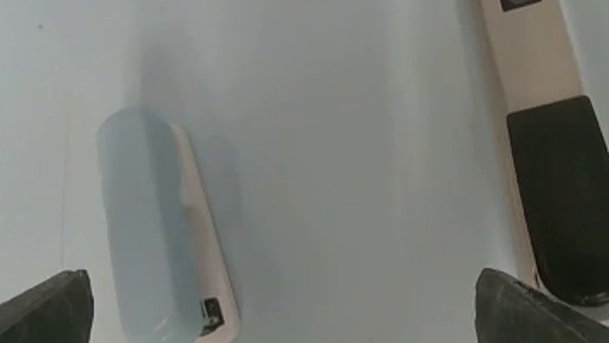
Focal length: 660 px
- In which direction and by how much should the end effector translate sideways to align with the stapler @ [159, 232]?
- 1.9 inches to the left
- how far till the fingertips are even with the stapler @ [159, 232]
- approximately 3.1 inches
